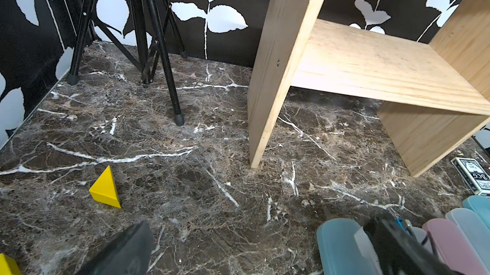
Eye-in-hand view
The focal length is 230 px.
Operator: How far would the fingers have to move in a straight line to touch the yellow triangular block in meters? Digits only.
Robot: 0.322
